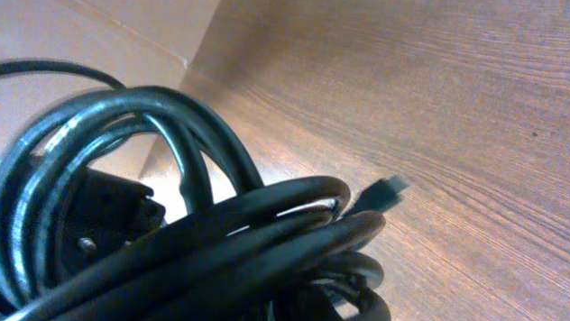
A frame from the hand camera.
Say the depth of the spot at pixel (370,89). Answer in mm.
The depth is 477 mm.
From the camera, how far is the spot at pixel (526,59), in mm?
I'd say 353 mm.
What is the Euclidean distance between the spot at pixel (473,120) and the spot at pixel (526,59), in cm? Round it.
That's roughly 9 cm.
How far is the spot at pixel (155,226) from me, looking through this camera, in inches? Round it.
7 in, roughly.
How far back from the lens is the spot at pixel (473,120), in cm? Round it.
The camera is 37 cm from the spot at pixel (473,120).
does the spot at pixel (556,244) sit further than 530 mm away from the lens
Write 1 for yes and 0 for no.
0
